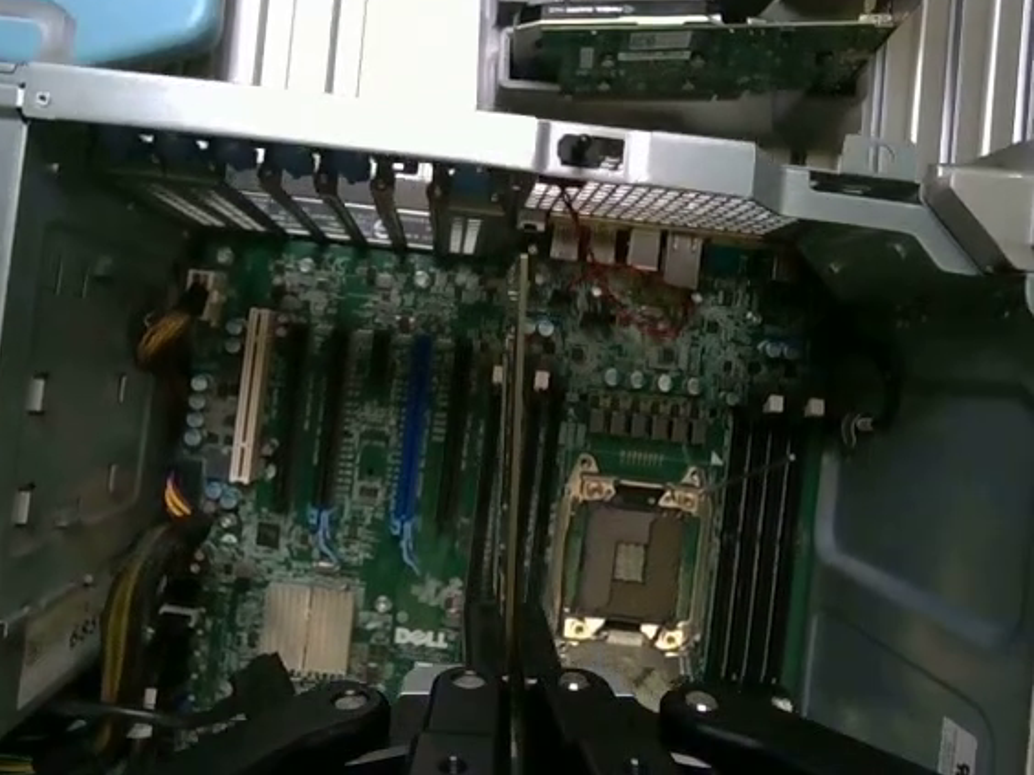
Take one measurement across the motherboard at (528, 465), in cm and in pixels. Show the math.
Actual span ≈ 31.0 cm
Opposite edges: (176, 471), (794, 461)
Span in the image = √((794 − 176)² + (471 − 461)²) = 618 px
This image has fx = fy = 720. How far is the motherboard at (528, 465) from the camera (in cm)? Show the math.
Distance from the camera = focal length × actual span ÷ span in the image = 720 × 31.0 ÷ 618 = 36.1 cm
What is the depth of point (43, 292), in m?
0.241
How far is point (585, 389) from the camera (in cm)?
36.9
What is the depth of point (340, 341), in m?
0.367
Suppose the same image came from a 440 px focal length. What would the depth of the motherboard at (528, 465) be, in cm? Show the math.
Distance from the camera = focal length × actual span ÷ span in the image = 440 × 31.0 ÷ 618 = 22.1 cm
